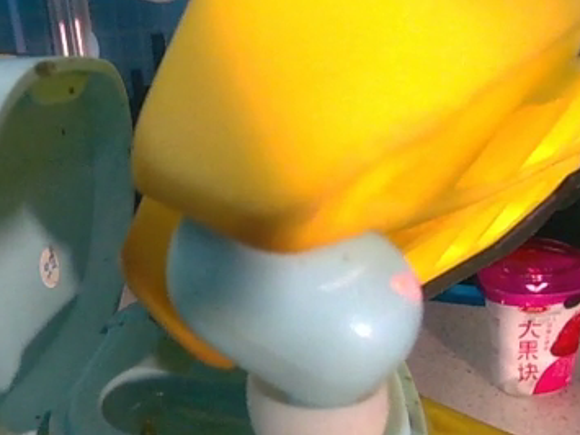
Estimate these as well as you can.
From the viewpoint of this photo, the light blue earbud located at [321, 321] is 4.8cm away.
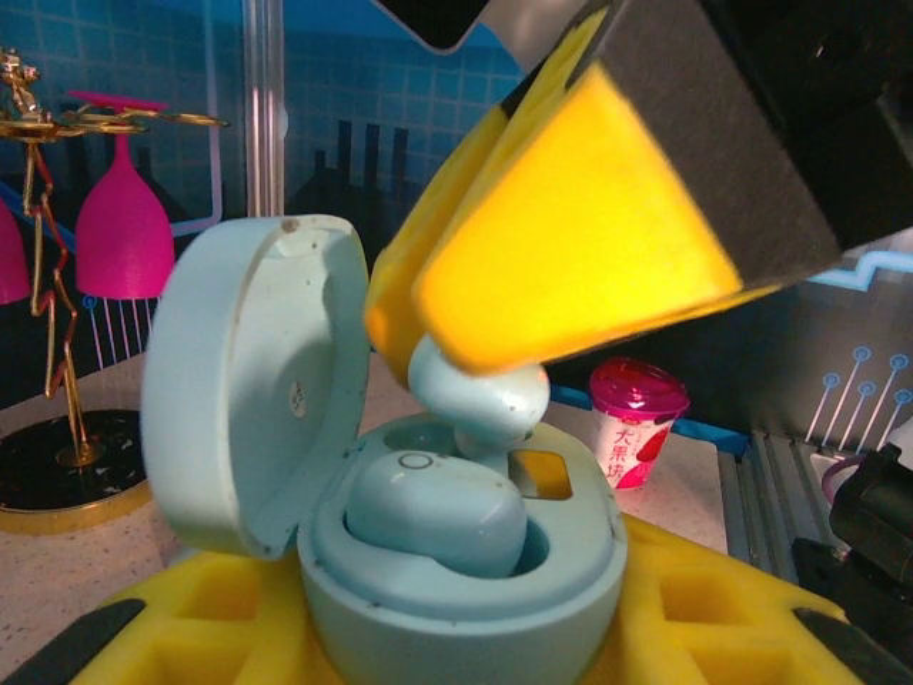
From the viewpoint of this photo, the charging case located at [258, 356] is 6.8cm away.
